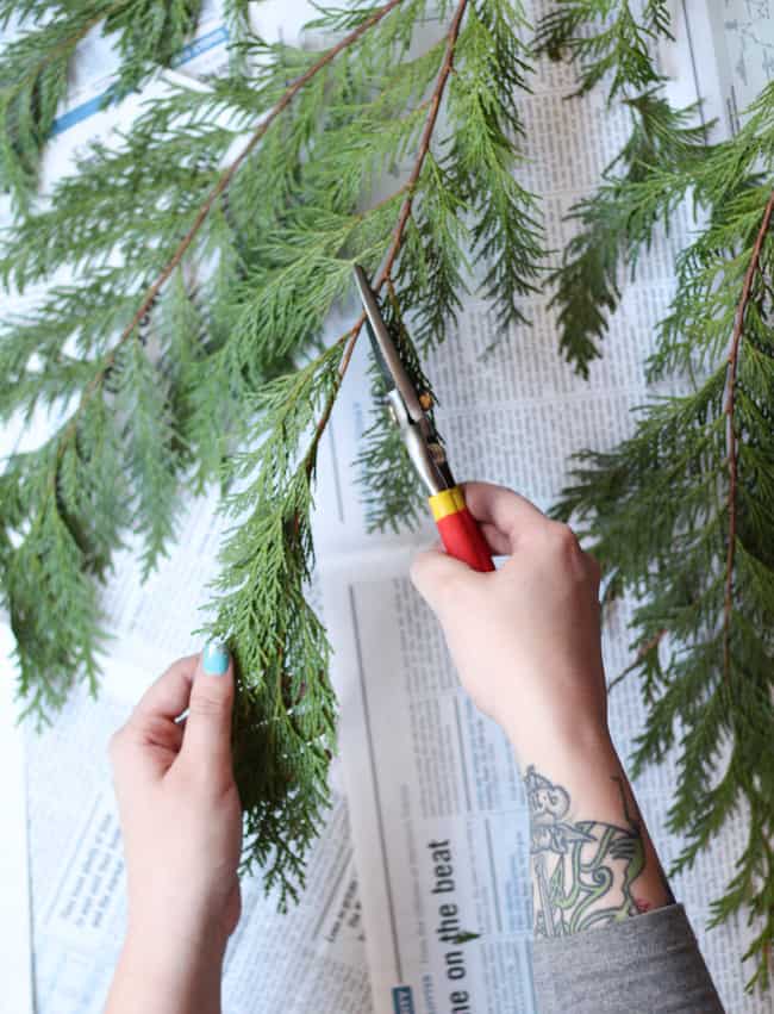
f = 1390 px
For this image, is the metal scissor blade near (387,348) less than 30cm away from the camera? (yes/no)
no
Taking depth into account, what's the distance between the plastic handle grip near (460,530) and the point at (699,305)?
20.5cm
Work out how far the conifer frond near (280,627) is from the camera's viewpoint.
76.4cm
